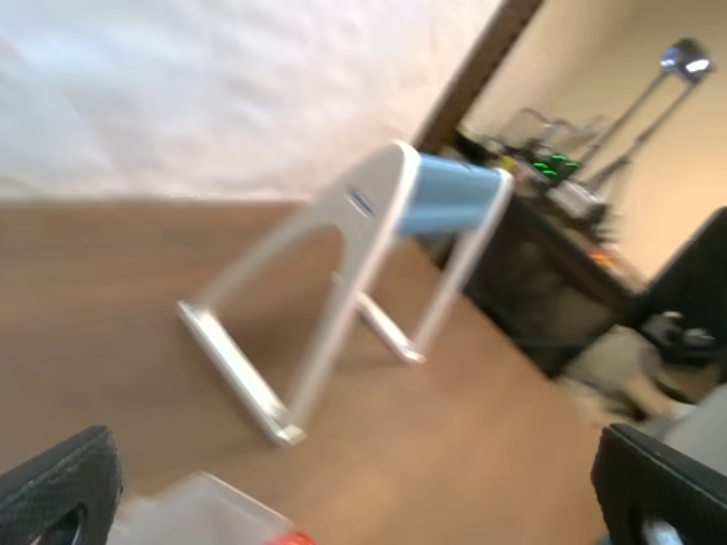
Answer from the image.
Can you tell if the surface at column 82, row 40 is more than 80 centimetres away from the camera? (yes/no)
No.
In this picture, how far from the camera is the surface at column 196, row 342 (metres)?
0.489 metres.
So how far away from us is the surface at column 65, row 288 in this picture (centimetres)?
44.0 centimetres.
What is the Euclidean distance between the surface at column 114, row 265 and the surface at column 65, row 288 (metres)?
0.064 metres.
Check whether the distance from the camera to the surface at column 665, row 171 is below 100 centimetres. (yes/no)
No.
